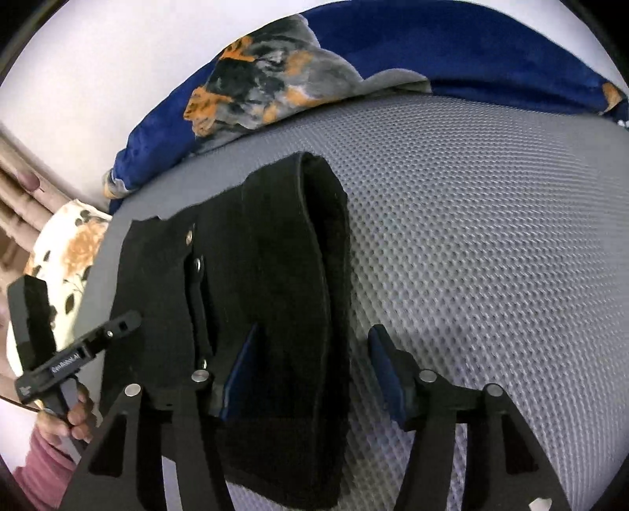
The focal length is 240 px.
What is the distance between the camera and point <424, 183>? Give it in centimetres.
16 centimetres
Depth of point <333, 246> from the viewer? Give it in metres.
0.13 metres
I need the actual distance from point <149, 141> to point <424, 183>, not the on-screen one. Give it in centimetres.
41 centimetres
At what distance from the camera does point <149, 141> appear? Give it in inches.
12 inches
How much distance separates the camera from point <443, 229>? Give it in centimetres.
14 centimetres
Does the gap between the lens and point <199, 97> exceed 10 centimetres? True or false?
true
